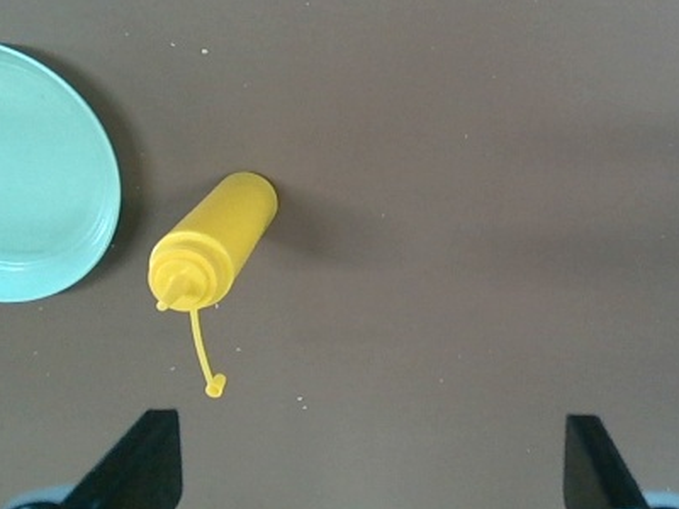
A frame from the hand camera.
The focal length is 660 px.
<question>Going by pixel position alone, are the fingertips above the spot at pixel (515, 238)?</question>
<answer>No.</answer>
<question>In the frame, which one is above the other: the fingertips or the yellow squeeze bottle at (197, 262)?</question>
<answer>In the frame, the yellow squeeze bottle at (197, 262) is above the fingertips.</answer>
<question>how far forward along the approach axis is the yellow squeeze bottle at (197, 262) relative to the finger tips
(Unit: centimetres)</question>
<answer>Still 20.0 centimetres.</answer>
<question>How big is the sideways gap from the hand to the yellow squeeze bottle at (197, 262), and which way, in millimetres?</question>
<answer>Something like 111 millimetres left.</answer>
